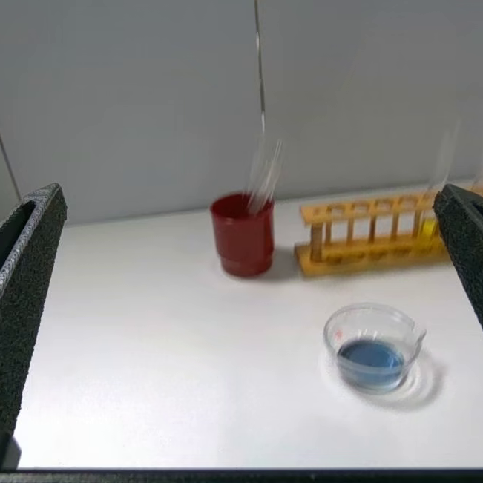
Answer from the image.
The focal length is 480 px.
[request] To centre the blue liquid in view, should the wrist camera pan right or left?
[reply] right
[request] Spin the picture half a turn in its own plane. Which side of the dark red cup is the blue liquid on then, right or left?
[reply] left
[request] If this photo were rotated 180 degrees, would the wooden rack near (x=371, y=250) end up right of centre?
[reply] no
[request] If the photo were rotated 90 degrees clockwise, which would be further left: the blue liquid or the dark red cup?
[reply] the blue liquid
